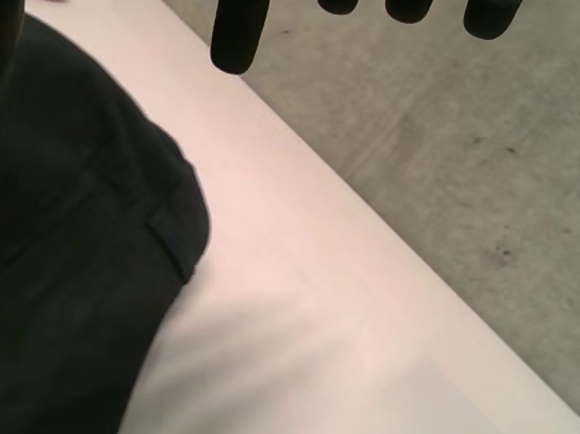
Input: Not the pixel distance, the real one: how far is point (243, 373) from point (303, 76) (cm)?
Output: 51.1 centimeters
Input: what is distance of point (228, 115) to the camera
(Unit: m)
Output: 0.659 meters
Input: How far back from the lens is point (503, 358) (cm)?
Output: 60.2 centimeters
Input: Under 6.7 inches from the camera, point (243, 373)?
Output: no
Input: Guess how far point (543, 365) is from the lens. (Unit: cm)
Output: 62.4 centimeters
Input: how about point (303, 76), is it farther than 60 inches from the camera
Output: no
